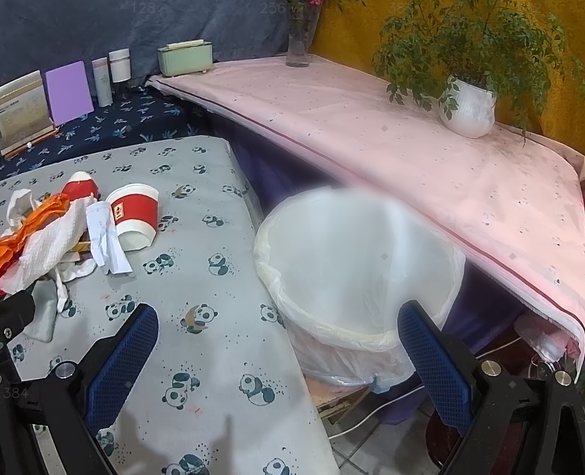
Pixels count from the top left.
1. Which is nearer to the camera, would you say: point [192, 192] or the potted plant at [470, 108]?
It looks like point [192, 192] is nearer.
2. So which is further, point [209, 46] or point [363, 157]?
Point [209, 46] is more distant.
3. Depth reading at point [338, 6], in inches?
Close to 36.3 inches.
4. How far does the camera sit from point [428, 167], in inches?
Estimated at 18.9 inches.
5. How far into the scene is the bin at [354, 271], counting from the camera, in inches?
Estimated at 19.9 inches.
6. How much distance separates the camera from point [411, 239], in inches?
15.8 inches, roughly.
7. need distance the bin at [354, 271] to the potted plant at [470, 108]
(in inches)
Looks like 19.2 inches.
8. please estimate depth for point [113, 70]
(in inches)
Close to 32.6 inches.
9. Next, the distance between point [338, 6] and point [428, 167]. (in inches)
I'd say 36.1 inches.
